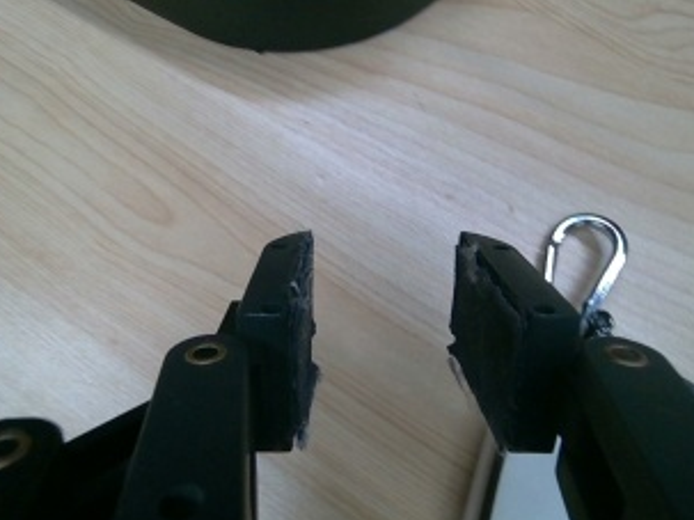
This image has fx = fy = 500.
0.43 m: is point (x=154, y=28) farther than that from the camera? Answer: no
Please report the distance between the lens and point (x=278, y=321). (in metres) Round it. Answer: 0.07 m
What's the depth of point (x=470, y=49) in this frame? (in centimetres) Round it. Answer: 17 cm
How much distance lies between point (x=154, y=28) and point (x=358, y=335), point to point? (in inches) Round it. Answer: 5 in
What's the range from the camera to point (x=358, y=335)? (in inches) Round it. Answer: 6 in
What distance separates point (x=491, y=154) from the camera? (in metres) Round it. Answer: 0.16 m
